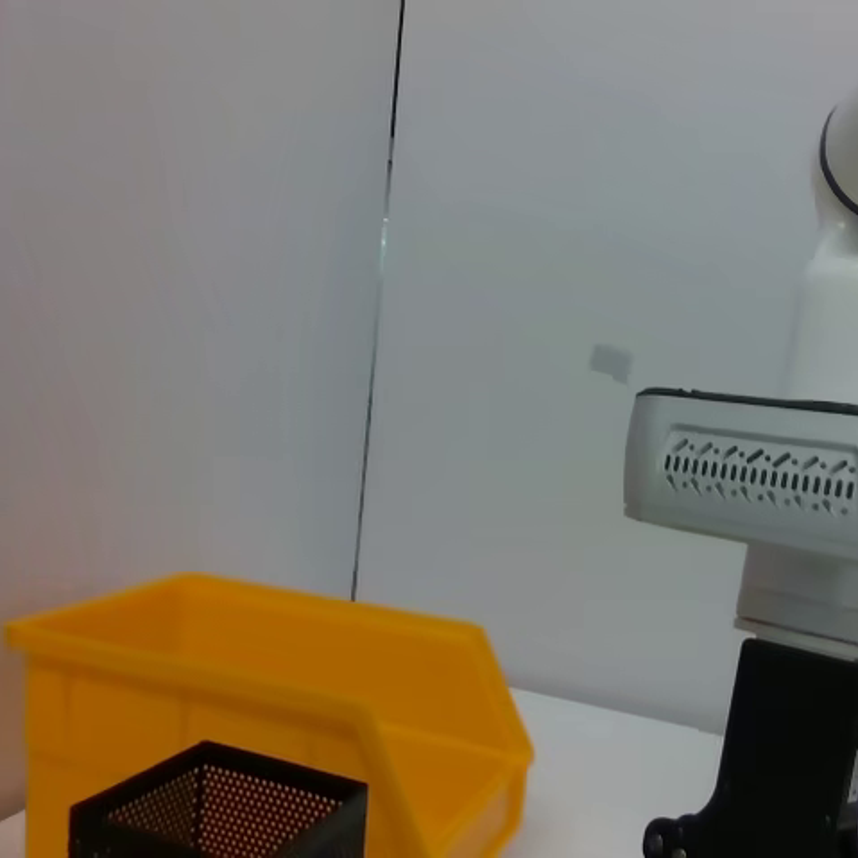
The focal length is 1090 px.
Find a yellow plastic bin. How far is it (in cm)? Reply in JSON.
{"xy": [172, 633], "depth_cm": 60.5}
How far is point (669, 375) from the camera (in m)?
0.804
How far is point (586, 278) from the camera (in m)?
0.821
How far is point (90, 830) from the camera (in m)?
0.344
